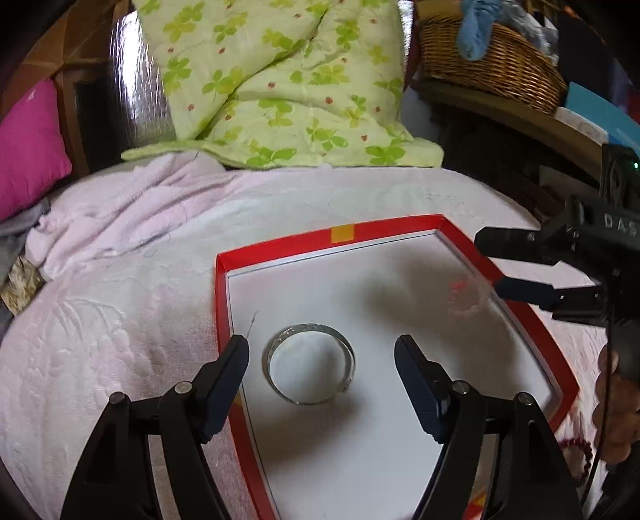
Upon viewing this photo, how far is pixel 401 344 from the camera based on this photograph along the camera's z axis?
0.10 metres

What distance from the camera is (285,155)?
48.4 cm

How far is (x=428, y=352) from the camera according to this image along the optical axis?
17.5 centimetres

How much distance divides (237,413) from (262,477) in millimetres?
45

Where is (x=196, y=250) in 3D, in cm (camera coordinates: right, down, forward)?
(-15.3, -3.0, 27.7)

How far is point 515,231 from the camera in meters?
0.10

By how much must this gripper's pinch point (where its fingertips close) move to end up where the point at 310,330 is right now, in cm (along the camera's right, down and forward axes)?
(-0.7, 0.8, 5.8)

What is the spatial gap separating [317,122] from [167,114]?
1.602 ft

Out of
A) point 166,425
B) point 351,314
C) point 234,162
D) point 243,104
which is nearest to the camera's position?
point 166,425

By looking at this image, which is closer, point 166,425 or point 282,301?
point 166,425

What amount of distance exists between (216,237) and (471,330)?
311 mm

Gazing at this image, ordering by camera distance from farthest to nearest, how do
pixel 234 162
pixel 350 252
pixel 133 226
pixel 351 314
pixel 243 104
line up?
pixel 243 104, pixel 234 162, pixel 133 226, pixel 350 252, pixel 351 314

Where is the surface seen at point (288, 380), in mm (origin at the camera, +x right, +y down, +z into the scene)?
(-22, 74, 160)

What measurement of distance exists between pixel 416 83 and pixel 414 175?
1.773ft

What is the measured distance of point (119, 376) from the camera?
0.15m

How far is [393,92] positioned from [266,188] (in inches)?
22.99

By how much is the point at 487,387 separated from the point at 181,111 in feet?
2.70

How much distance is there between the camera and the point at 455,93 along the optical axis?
50.2 cm

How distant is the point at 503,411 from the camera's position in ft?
0.19

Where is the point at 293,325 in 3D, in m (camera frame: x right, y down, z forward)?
(-0.021, 0.040, 0.192)

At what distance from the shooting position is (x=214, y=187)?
37.3 centimetres

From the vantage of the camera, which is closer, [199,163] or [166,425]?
[166,425]

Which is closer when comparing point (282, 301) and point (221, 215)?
point (282, 301)

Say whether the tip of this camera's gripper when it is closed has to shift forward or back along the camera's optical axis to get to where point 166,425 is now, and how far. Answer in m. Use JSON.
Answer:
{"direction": "back", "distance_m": 0.079}

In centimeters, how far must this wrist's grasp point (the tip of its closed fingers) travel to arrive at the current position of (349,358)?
5.4

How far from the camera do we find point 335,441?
130 mm

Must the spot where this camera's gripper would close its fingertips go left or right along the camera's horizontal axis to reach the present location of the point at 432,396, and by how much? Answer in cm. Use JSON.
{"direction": "right", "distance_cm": 3.8}
